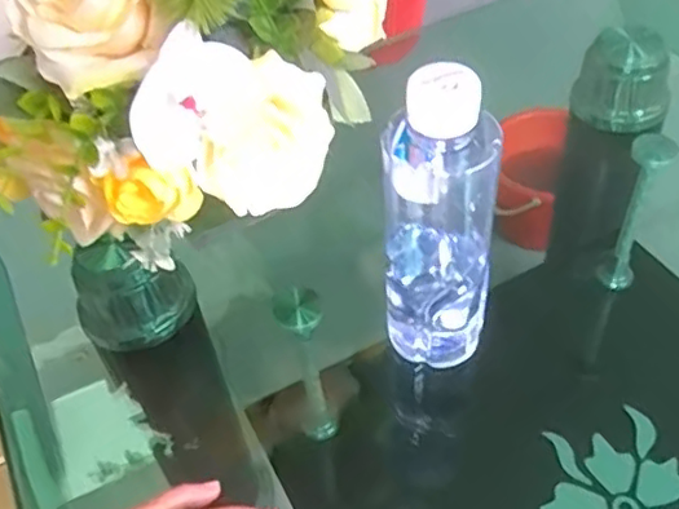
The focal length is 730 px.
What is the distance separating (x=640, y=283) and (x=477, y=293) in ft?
2.205

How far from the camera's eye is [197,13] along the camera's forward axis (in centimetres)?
34.4

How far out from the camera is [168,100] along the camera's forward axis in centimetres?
35.2

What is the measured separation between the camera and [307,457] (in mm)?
663

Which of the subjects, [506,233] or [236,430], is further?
[506,233]

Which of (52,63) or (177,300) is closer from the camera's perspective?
(52,63)

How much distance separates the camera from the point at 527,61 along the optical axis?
826 mm

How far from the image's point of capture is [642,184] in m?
0.589

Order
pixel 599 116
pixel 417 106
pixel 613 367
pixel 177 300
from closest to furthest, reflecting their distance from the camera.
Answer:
pixel 417 106, pixel 177 300, pixel 599 116, pixel 613 367

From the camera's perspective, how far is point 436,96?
0.316 meters

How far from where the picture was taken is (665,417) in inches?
38.77

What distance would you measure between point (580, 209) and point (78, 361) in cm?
68.4

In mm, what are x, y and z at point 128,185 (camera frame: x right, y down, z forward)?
(-104, -34, 361)

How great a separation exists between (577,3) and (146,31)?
0.573 metres

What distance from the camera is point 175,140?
361 millimetres

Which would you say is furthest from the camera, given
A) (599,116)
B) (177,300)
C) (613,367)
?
(613,367)

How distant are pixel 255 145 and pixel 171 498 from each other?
0.187m

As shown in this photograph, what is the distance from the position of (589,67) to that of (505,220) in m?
0.332

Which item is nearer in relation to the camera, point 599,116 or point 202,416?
point 202,416

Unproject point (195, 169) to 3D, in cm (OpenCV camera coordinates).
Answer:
(-7.3, -4.3, 37.1)

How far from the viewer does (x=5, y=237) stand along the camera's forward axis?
0.900 m

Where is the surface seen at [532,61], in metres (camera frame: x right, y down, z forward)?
(0.218, -0.219, 0.828)

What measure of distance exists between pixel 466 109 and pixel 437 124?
0.014 metres
